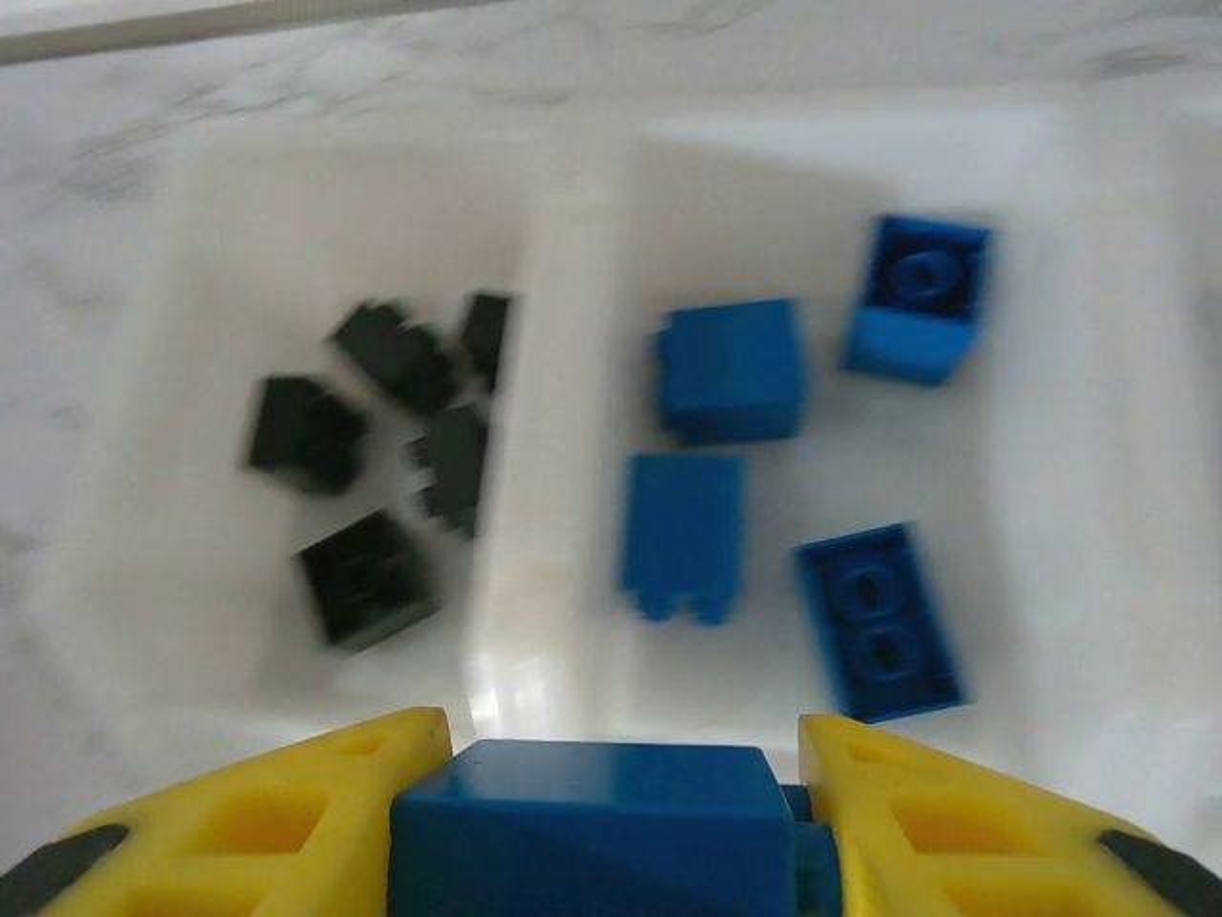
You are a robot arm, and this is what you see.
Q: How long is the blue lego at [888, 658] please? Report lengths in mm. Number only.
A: 47
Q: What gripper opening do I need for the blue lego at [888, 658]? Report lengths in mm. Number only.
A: 30
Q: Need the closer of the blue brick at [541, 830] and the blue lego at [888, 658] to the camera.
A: blue brick
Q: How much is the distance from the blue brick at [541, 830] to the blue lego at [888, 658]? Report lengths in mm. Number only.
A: 144
